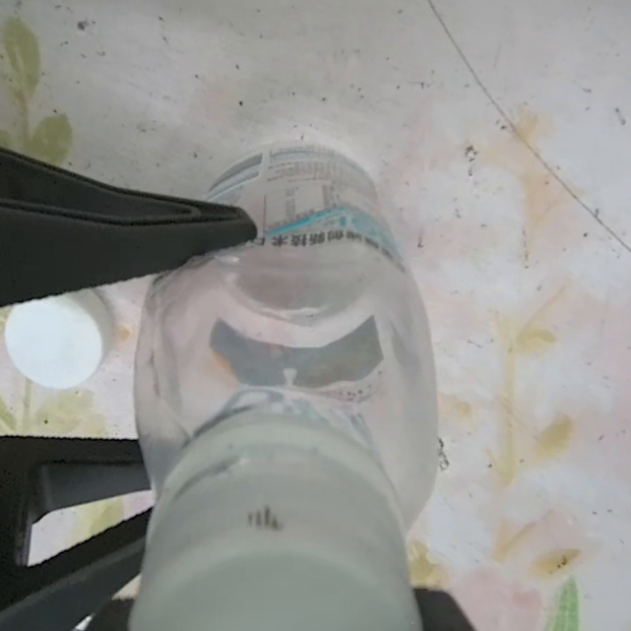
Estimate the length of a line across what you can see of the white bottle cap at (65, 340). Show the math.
Physical span ~ 4.3 cm
Opposite edges: (9, 355), (113, 329)
Apparent span = sqrt((113 - 9)**2 + (355 - 329)**2) = 107 px
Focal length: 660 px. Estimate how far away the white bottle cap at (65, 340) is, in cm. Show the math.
Distance from the camera = focal length * physical span / apparent span = 660 * 4.3 / 107 = 26.5 cm
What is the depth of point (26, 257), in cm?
12.5
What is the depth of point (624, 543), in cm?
28.3
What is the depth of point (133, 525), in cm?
15.8
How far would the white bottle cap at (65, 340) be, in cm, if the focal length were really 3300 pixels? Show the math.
Distance from the camera = focal length * physical span / apparent span = 3300 * 4.3 / 107 = 132.6 cm
